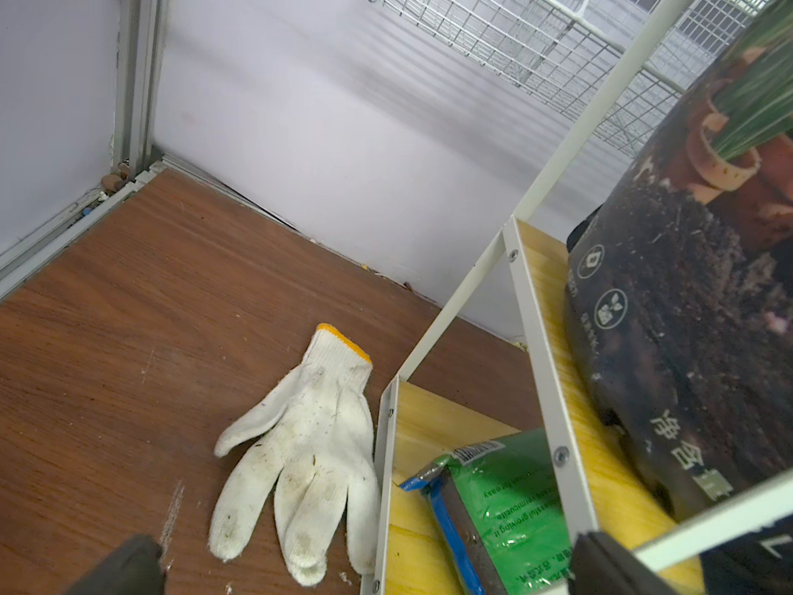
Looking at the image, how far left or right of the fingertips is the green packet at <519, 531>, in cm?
9.5cm right.

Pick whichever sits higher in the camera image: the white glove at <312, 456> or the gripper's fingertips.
In the camera image, the white glove at <312, 456> appears higher than the gripper's fingertips.

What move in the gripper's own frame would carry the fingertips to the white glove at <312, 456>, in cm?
Shift 3.6cm left, 14.8cm down and 18.1cm forward.

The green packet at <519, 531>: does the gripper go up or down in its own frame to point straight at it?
It's down in the gripper's frame.

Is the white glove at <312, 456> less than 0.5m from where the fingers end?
yes

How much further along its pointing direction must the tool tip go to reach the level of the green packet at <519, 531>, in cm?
Close to 11.2cm.

